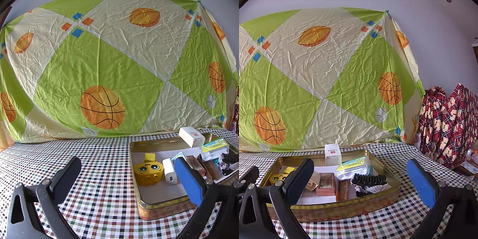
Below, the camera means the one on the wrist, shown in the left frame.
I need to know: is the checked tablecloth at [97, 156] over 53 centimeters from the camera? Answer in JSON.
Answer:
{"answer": false}
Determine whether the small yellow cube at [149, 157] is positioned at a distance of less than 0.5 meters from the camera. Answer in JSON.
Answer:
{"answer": true}
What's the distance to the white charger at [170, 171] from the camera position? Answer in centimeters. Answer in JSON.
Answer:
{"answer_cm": 17.9}
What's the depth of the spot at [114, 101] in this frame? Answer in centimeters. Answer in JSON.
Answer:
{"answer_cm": 38.8}
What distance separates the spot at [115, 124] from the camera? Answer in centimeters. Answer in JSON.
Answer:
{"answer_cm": 40.8}
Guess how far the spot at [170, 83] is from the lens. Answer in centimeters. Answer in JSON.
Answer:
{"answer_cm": 37.9}
